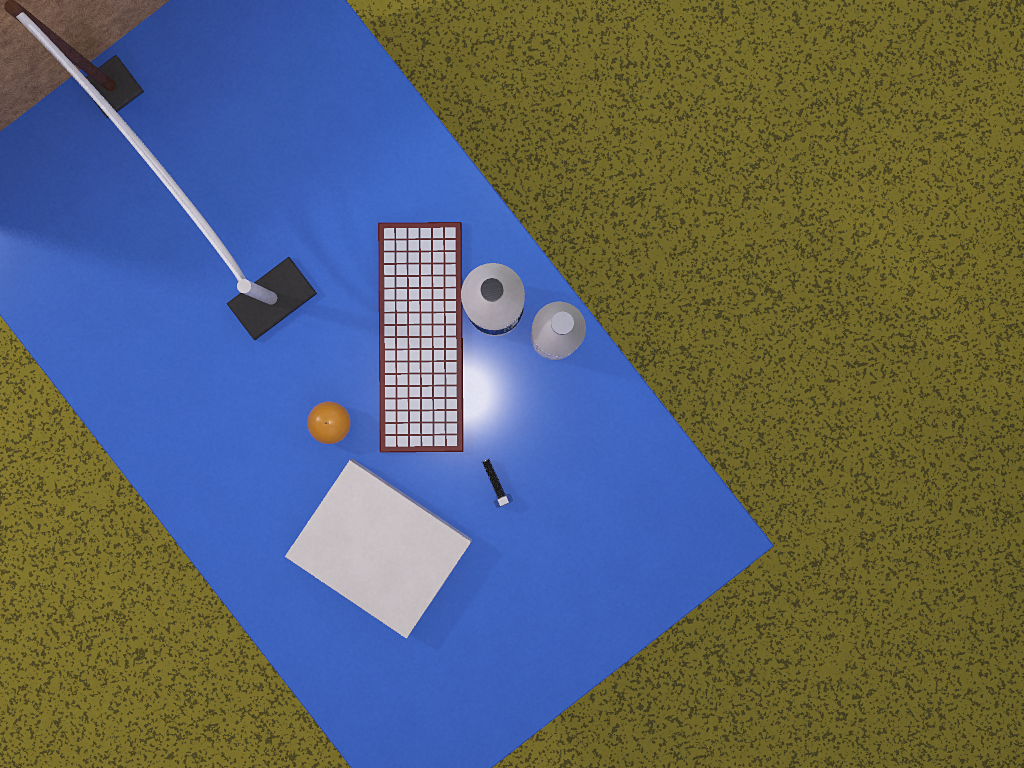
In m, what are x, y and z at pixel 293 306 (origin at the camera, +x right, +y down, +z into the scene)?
(-0.340, -0.120, 1.918)

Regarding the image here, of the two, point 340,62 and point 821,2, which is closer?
point 340,62

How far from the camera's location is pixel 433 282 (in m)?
1.916

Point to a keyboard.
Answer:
(420, 337)

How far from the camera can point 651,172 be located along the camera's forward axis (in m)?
2.581

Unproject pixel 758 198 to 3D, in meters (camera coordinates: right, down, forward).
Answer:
(0.515, -0.388, 2.579)

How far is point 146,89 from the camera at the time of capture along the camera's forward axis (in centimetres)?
193.9

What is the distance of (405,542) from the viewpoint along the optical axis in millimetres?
1887

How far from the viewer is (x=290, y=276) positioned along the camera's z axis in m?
1.919

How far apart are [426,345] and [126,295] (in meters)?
0.478

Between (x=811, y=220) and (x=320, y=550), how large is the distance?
51.01 inches

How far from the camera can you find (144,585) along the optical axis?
2.565 m

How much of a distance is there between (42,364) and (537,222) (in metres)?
1.065

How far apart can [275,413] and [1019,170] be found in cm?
164.8

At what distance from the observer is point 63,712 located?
100.82 inches

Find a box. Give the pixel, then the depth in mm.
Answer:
[378,548], 1886 mm

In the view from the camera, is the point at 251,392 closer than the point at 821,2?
Yes

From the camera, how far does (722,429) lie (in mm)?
2571
